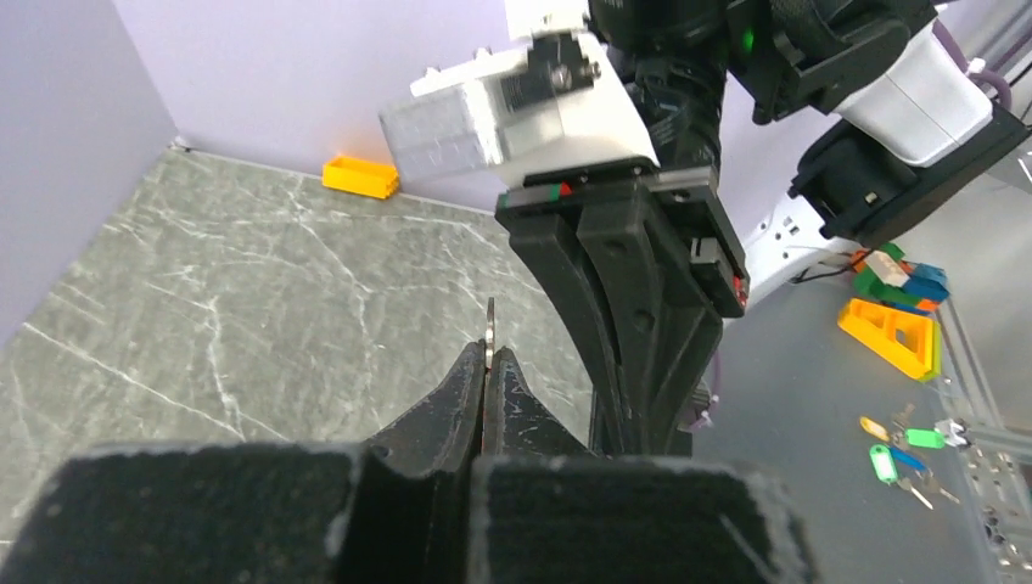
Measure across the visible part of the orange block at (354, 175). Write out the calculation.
True span ≈ 11.3 cm
Endpoints: (321, 169), (398, 184)
Span in the image = √((398 − 321)² + (184 − 169)²) = 78 px
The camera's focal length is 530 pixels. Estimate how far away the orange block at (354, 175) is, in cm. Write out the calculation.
Depth = focal length × true span ÷ span in the image = 530 × 11.3 ÷ 78 = 76.8 cm
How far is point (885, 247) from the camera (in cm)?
84.0
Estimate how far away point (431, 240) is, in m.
0.785
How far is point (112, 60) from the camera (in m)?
0.688
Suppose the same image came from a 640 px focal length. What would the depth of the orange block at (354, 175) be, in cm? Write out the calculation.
Depth = focal length × true span ÷ span in the image = 640 × 11.3 ÷ 78 = 92.7 cm
